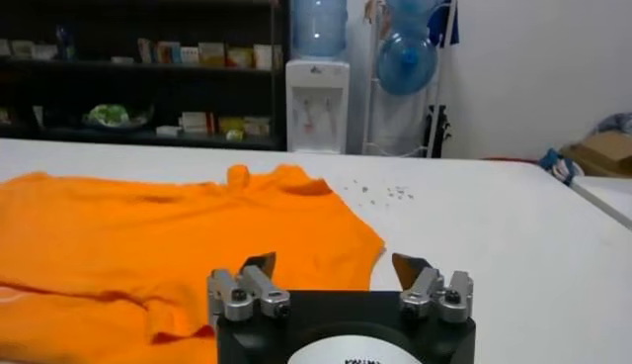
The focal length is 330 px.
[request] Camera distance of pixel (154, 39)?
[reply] About 72.8 in.
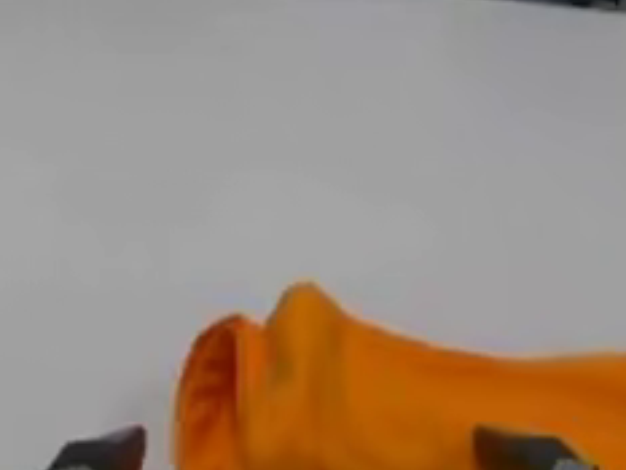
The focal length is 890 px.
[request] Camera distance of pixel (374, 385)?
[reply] About 10.5 in.
